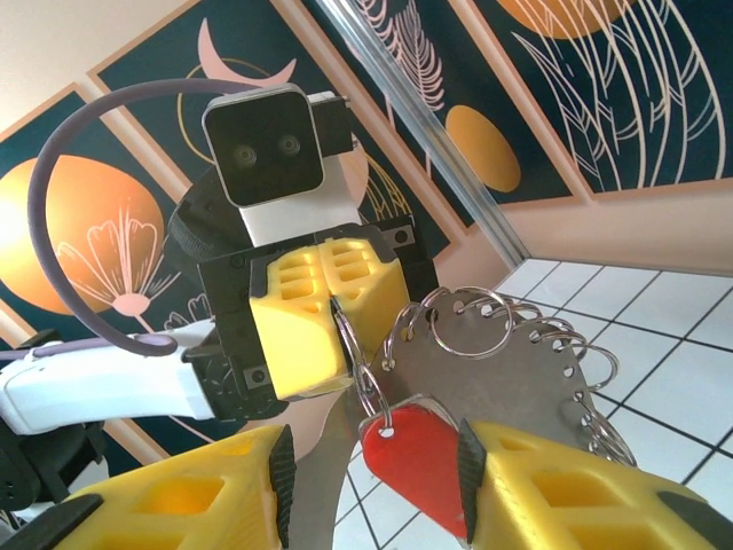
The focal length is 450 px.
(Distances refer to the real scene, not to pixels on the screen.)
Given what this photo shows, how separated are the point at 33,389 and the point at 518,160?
685 mm

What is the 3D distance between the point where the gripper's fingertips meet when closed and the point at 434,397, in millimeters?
44

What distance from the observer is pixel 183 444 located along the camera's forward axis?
0.811m

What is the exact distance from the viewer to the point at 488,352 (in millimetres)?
137

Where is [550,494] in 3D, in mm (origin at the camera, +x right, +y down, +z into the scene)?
(29, 34, 71)

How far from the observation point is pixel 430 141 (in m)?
0.854

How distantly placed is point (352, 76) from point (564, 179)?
1.385 feet

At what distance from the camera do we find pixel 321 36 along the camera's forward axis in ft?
2.644

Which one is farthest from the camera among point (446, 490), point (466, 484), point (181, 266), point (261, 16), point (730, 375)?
point (261, 16)

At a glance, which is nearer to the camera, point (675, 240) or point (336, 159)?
point (336, 159)

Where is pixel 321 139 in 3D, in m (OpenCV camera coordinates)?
(-0.019, -0.060, 0.192)

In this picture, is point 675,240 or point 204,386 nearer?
point 204,386

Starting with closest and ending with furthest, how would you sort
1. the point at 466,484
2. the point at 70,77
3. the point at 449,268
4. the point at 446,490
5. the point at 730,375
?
the point at 466,484 < the point at 446,490 < the point at 730,375 < the point at 70,77 < the point at 449,268

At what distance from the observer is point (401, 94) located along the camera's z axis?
32.72 inches

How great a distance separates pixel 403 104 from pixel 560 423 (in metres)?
0.790

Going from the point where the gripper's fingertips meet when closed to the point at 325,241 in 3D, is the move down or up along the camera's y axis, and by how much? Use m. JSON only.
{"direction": "up", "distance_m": 0.050}

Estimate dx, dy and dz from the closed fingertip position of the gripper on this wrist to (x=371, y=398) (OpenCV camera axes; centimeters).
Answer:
(-0.1, -0.1, 3.5)

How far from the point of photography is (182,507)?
7.1 cm

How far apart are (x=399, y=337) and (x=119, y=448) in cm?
83.3

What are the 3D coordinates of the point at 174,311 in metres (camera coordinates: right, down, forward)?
(-0.335, 0.055, 0.788)

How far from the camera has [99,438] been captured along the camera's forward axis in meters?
0.436

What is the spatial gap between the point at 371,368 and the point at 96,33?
2.762 feet

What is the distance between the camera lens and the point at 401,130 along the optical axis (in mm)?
859

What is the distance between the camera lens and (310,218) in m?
0.210

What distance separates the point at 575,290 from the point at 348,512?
1.514ft

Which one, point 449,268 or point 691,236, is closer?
point 691,236

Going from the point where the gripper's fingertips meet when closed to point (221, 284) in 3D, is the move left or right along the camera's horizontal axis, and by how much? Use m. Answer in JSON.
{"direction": "left", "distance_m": 0.063}
